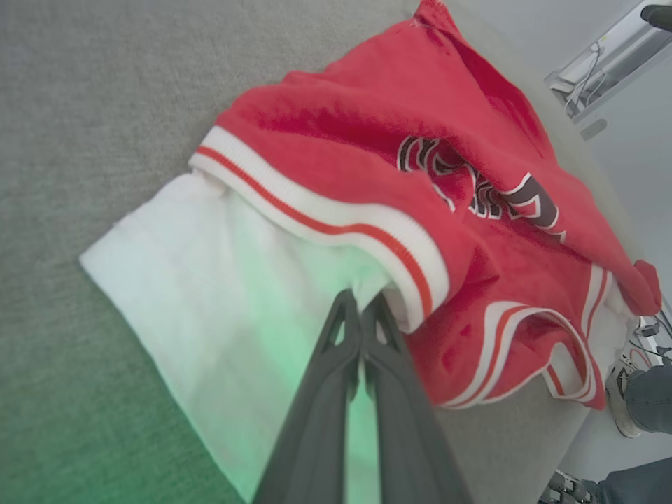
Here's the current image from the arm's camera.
In the actual world, the spot at pixel (362,80) is how far from the spot at pixel (490,89)? around 0.16 m
Quick check: how far is the spot at pixel (103,276) from the spot at pixel (287,45)? around 0.15 m
Measure the straight-line distance from the spot at pixel (171,474) to the spot at pixel (271,197). around 0.09 m
